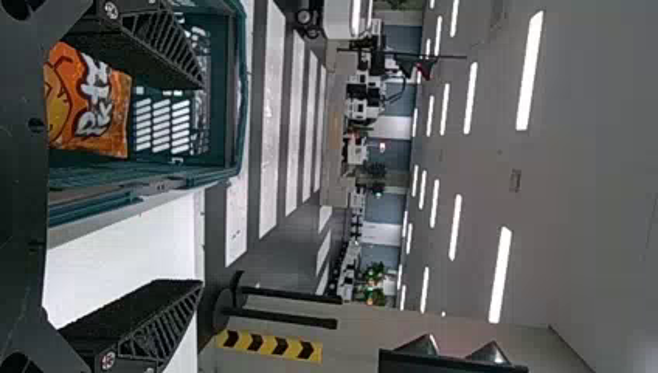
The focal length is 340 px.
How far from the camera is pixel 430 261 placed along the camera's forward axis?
8214 mm

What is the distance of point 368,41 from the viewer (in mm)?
8289

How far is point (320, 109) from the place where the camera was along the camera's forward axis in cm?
593.8

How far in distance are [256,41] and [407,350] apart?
2531 millimetres

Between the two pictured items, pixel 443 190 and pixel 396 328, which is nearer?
pixel 396 328

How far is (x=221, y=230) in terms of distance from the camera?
2.44 m

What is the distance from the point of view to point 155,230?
51.7 cm

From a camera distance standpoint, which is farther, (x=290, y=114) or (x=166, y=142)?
(x=290, y=114)

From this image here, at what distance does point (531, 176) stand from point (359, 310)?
2253mm

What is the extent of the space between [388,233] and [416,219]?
8.835 feet

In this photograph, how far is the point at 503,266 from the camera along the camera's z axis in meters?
3.96

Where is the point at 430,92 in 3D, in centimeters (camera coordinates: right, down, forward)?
(317.0, -289.2, 1050.4)

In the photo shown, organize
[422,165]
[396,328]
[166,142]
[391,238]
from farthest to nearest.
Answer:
1. [391,238]
2. [422,165]
3. [396,328]
4. [166,142]

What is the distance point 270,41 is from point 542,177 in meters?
2.92

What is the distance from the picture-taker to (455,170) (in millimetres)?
6765

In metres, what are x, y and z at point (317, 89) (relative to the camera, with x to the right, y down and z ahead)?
(-0.192, -1.554, 5.474)

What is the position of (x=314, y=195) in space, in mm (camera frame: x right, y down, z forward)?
(-269, 182, 6097)

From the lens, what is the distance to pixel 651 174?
2.00 m

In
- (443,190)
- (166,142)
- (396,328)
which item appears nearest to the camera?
(166,142)

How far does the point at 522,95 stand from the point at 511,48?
912 mm

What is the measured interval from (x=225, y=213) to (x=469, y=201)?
4421 millimetres

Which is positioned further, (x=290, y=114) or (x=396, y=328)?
(x=290, y=114)

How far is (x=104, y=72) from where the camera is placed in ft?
1.04
